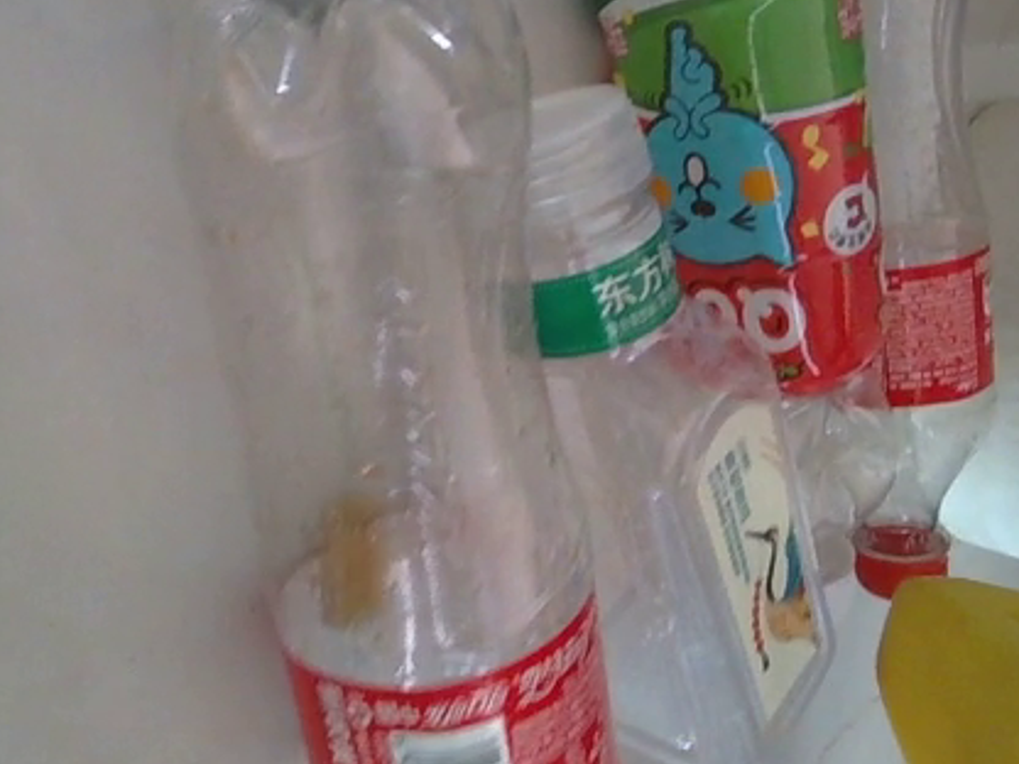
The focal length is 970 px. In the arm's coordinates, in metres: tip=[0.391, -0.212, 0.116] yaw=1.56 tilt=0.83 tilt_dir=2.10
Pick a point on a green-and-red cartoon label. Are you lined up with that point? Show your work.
Green-and-red cartoon label: at (738, 177)
Where the gripper would land if lowered vertically: (12, 457)
Error right in the picture ~ 0.156 m
Error up in the picture ~ 0.049 m
Picture right, in the arm's axes = (cos(yaw), sin(yaw)) = (cos(1.56), sin(1.56)) = (0.011, 1.000)
Picture up, in the arm's axes = (-sin(yaw), cos(yaw)) = (-1.000, 0.011)
Move = error right * picture right + error up * picture up = 0.156 * (0.011, 1.000) + 0.049 * (-1.000, 0.011) = (-0.047, 0.157) m
Target = tip + move = (0.391, -0.212) + (-0.047, 0.157) = (0.344, -0.055) m
Length of the move = sqrt((-0.047)**2 + 0.157**2) = 0.164 m
Lined up (within 0.02 m)? 0.164 >= 0.02, so no
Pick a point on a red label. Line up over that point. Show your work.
Red label: at (461, 755)
Where the gripper would land if lowered vertically: (12, 457)
Error right in the picture ~ 0.052 m
Error up in the picture ~ -0.050 m
Picture right, in the arm's axes = (cos(yaw), sin(yaw)) = (cos(1.56), sin(1.56)) = (0.011, 1.000)
Picture up, in the arm's axes = (-sin(yaw), cos(yaw)) = (-1.000, 0.011)
Move = error right * picture right + error up * picture up = 0.052 * (0.011, 1.000) + (-0.050) * (-1.000, 0.011) = (0.051, 0.051) m
Target = tip + move = (0.391, -0.212) + (0.051, 0.051) = (0.442, -0.161) m
Length of the move = sqrt(0.051**2 + 0.051**2) = 0.072 m
Already lined up (within 0.02 m)? 0.072 >= 0.02, so no
